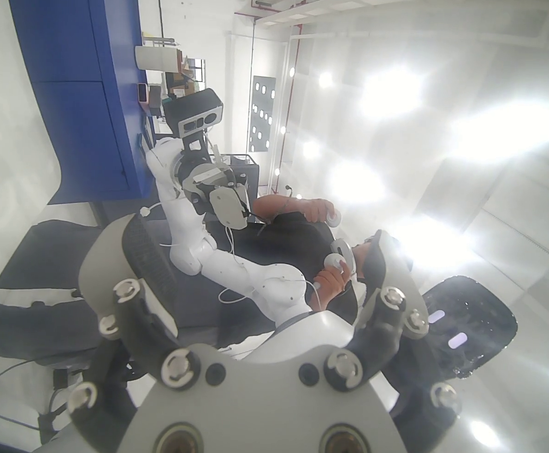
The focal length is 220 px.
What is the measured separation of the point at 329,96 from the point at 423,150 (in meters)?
2.72

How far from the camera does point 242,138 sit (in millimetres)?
7106

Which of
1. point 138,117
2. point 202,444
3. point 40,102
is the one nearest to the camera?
point 202,444

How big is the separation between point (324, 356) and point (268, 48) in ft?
25.74

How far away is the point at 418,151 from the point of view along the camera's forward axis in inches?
165.51

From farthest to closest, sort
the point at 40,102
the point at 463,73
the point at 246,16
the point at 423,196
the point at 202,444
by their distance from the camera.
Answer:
1. the point at 246,16
2. the point at 423,196
3. the point at 463,73
4. the point at 40,102
5. the point at 202,444

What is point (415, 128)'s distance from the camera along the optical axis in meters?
4.13

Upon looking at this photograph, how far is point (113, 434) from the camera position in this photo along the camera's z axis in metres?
0.05

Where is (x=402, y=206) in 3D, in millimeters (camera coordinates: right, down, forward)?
(2719, -427, 4718)

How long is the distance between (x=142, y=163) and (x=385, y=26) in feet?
18.48

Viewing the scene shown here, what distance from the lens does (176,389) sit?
0.178 feet

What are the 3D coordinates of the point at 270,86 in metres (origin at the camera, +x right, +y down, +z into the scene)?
(-0.121, -4.218, 6.434)

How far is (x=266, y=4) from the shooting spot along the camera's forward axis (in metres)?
5.47

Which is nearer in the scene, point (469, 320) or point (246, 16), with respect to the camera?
point (469, 320)

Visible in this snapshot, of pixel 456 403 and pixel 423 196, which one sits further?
pixel 423 196

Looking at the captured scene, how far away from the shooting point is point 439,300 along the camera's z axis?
0.44 meters

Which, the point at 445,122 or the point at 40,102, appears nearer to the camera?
the point at 40,102

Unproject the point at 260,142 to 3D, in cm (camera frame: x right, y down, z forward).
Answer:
(-47.3, -278.3, 723.9)

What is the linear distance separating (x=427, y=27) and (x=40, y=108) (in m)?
5.45

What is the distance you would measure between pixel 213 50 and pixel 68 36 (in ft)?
23.23

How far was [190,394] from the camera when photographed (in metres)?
0.06

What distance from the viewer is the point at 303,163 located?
6.49 m

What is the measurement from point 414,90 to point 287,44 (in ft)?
13.10
